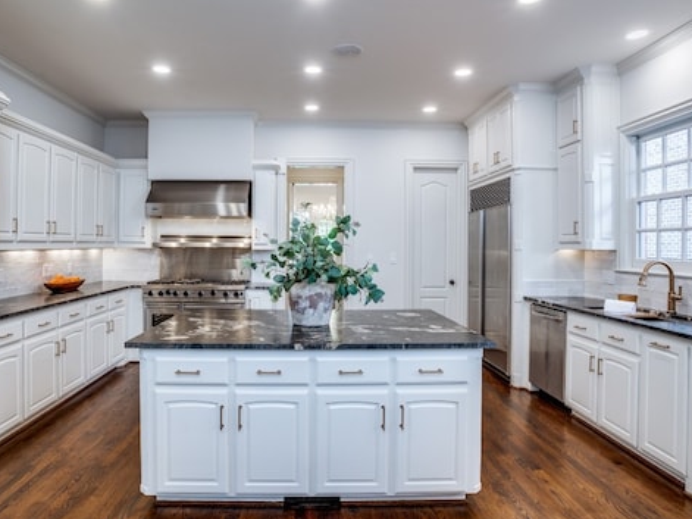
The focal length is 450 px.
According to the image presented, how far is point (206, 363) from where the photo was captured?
2.35m

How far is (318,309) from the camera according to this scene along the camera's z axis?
8.79ft

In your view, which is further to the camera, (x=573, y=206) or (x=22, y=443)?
(x=573, y=206)

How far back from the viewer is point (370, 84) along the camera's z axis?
4316 millimetres

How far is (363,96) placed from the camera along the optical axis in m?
4.66

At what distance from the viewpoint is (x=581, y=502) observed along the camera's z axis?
2.63 meters

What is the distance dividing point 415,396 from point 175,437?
4.16 feet

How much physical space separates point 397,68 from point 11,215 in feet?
11.0

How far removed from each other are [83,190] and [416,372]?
386cm

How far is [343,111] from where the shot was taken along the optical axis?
5.21m

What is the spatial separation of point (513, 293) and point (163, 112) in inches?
168

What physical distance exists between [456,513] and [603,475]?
43.7 inches

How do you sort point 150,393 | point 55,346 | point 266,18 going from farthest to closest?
point 55,346, point 266,18, point 150,393

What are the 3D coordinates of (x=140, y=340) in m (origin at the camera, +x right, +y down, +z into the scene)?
(-1.07, 0.42, 2.32)

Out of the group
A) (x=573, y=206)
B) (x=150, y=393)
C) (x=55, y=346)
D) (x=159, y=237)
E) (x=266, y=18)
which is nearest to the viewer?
(x=150, y=393)

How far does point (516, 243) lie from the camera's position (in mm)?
4572

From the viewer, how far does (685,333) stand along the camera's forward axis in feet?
8.96

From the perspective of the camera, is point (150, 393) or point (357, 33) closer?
point (150, 393)

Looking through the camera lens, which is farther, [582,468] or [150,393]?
[582,468]

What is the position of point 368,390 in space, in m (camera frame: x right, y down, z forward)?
(0.11, 0.68, 2.43)

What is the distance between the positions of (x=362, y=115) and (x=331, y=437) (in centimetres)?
400

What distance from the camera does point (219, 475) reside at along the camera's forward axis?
237cm

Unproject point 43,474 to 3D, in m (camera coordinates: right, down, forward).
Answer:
(-1.84, 1.30, 2.69)
